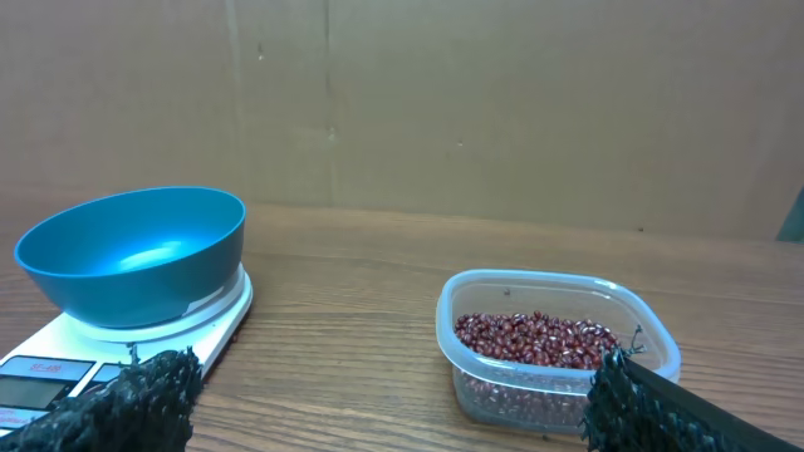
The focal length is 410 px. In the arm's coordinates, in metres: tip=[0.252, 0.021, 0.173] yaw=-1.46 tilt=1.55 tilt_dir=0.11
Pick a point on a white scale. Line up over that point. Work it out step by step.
White scale: at (63, 364)
Going straight down, the gripper lands: below the picture
Error right in the picture: about -0.249 m
Error up in the picture: about 0.158 m
Picture right, in the arm's axes = (cos(yaw), sin(yaw)) = (cos(-1.46), sin(-1.46)) = (0.111, -0.994)
Picture up, in the arm's axes = (-sin(yaw), cos(yaw)) = (0.994, 0.111)
Move = error right * picture right + error up * picture up = -0.249 * (0.111, -0.994) + 0.158 * (0.994, 0.111) = (0.129, 0.265) m
New position = tip + move = (0.252, 0.021) + (0.129, 0.265) = (0.381, 0.286) m
Distance to move = sqrt(0.129^2 + 0.265^2) = 0.295 m
Lined up before moving (within 0.02 m)? 0.295 >= 0.02, so no
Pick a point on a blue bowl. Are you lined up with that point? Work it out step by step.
Blue bowl: at (132, 255)
Going straight down, the gripper lands: below the picture
Error right in the picture: about -0.260 m
Error up in the picture: about 0.275 m
Picture right, in the arm's axes = (cos(yaw), sin(yaw)) = (cos(-1.46), sin(-1.46)) = (0.111, -0.994)
Picture up, in the arm's axes = (-sin(yaw), cos(yaw)) = (0.994, 0.111)
Move = error right * picture right + error up * picture up = -0.260 * (0.111, -0.994) + 0.275 * (0.994, 0.111) = (0.244, 0.289) m
New position = tip + move = (0.252, 0.021) + (0.244, 0.289) = (0.496, 0.310) m
Distance to move = sqrt(0.244^2 + 0.289^2) = 0.378 m
Lined up (within 0.02 m)? 0.378 >= 0.02, so no
